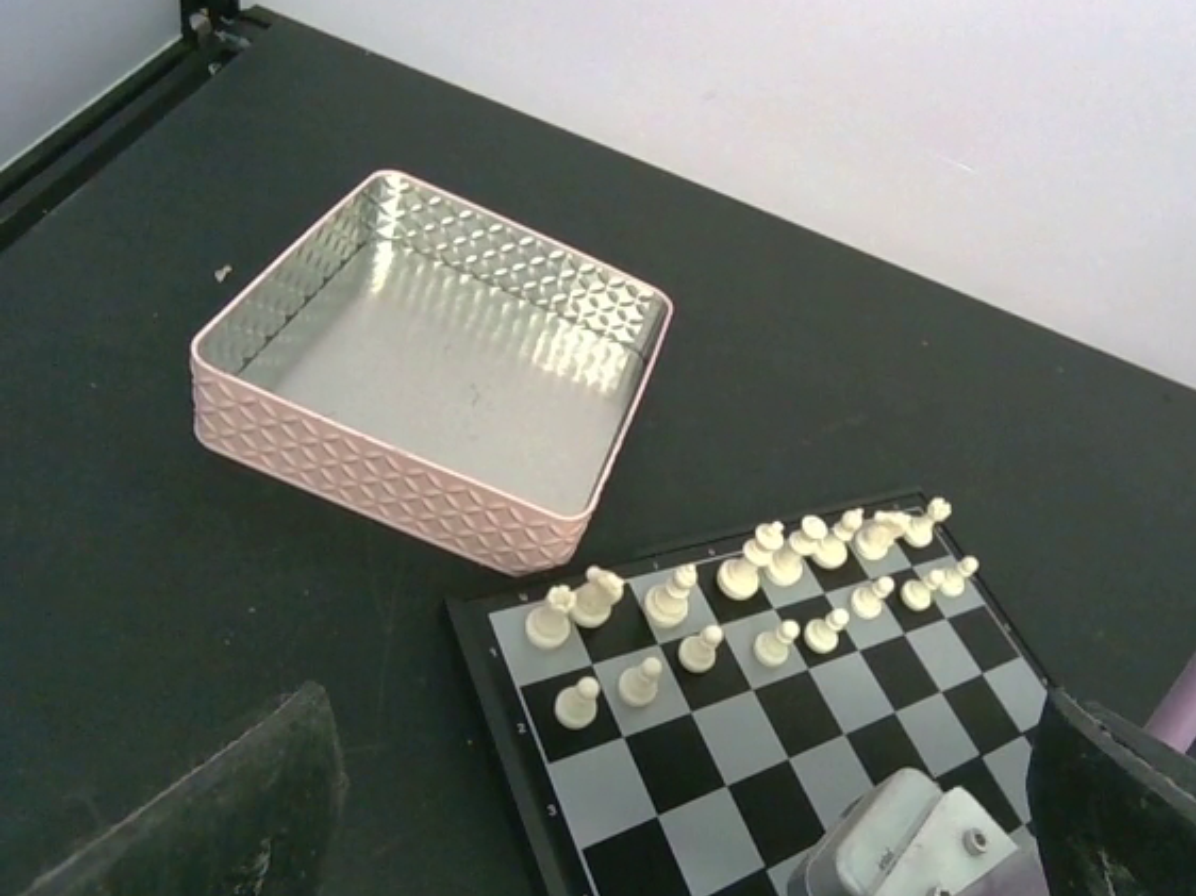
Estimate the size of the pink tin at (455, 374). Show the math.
Real span ≈ 18.2 cm
Edges: (250, 287), (622, 445)
Apparent span = √((622 − 250)² + (445 − 287)²) = 404 px
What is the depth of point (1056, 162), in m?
0.635
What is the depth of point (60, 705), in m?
0.274
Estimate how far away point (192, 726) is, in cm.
28.3
